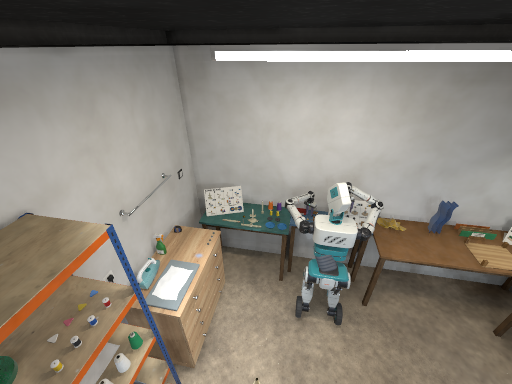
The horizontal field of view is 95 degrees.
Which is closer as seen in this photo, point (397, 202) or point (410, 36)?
point (410, 36)

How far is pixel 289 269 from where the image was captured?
9.674ft

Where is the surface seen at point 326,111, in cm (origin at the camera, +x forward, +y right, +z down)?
(215.1, 64.4, -73.5)

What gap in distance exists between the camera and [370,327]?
2391 millimetres

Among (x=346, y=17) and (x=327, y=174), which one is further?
(x=327, y=174)

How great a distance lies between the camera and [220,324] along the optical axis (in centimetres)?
242.9

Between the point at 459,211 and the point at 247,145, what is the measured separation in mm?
2277

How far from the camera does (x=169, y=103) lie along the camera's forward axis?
2.156m

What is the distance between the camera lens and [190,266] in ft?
6.473

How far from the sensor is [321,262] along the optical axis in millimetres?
2003

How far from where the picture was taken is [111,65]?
1481mm

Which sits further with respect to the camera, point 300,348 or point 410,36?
point 300,348

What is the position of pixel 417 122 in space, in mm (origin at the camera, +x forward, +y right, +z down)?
(2054, 1408, -606)

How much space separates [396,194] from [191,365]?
8.362 ft

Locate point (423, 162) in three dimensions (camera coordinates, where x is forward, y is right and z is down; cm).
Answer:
(222.2, 158.0, -27.8)

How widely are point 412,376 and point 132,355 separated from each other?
2.272 m

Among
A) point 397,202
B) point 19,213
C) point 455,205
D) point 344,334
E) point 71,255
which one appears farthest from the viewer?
point 397,202

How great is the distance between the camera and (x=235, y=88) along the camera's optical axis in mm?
2200

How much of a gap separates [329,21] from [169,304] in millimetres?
2091

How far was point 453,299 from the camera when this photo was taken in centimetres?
264.3

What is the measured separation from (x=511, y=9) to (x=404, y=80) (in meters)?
1.058

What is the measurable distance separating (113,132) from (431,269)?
3600mm

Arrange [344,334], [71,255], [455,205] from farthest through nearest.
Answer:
[344,334] > [455,205] > [71,255]
